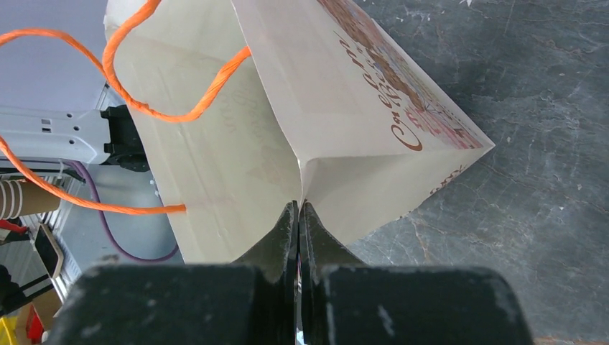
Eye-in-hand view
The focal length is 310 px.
[request] How far off is the spot at (462, 118) from whoever took this picture? (Unit: cm) No need to be exact. Number only.
[reply] 31
[request] How far off is the spot at (444, 32) from whoever took this picture? (Unit: cm) No need to be exact. Number only.
[reply] 35
[request] How far off is the spot at (179, 50) from whoever took this picture? (Unit: cm) No need to be exact. Number only.
[reply] 26
